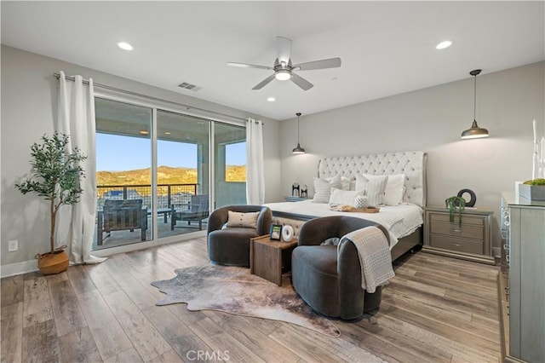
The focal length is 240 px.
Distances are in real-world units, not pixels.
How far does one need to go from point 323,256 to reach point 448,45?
9.72 ft

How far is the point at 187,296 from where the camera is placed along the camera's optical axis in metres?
2.43

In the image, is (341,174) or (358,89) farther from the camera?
(341,174)

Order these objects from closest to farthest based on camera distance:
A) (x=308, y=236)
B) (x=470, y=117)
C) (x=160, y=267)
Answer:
(x=308, y=236) → (x=160, y=267) → (x=470, y=117)

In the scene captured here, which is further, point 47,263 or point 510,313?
point 47,263

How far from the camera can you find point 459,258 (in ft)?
11.6

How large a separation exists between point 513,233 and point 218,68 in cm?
369

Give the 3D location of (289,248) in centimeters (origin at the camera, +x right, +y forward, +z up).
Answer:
(21, 280, -79)

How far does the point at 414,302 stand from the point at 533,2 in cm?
301

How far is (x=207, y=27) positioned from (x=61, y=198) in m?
2.84

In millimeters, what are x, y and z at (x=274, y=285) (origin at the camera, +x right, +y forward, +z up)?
(24, 2664, -1167)

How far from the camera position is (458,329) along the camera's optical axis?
1.92 m

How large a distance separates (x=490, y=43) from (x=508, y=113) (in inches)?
53.0

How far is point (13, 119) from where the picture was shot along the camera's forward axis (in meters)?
2.97

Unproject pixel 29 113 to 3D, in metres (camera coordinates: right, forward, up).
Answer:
(-3.17, 3.08, 0.88)

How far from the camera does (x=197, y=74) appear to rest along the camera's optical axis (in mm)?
3734

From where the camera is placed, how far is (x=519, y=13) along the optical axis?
231cm

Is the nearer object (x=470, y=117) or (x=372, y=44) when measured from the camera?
(x=372, y=44)

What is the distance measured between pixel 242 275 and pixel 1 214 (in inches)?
120

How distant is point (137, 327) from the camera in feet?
6.37

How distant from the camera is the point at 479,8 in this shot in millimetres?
2242

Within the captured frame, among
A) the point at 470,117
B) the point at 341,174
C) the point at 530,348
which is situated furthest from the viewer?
the point at 341,174

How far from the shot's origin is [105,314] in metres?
2.12
